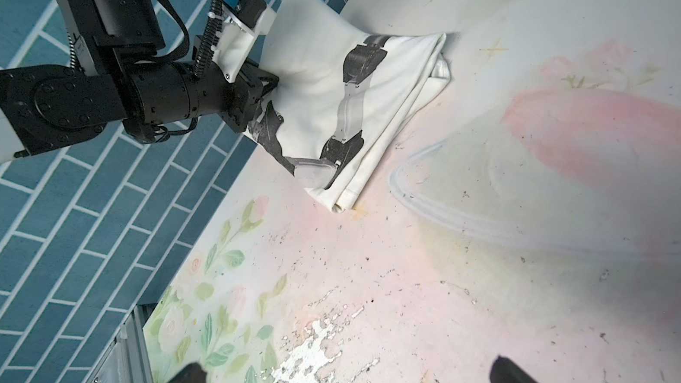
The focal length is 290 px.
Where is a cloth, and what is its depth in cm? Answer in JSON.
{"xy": [357, 80], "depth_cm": 39.9}
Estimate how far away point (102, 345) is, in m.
0.553
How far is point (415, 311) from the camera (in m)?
0.258
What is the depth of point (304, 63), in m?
0.409
